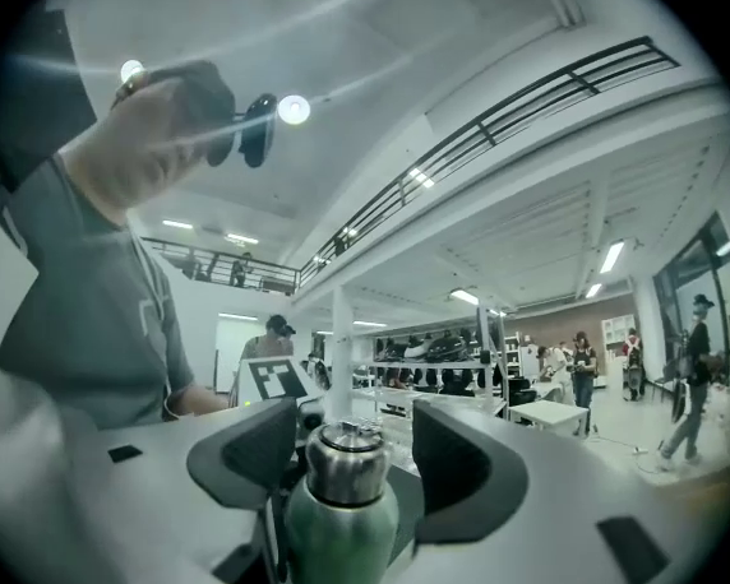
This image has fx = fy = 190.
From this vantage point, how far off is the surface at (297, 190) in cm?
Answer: 408
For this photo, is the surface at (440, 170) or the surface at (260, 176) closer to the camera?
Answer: surface at (440, 170)
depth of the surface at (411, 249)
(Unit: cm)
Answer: 211
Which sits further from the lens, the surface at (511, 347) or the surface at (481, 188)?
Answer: surface at (511, 347)
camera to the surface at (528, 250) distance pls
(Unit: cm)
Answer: 242
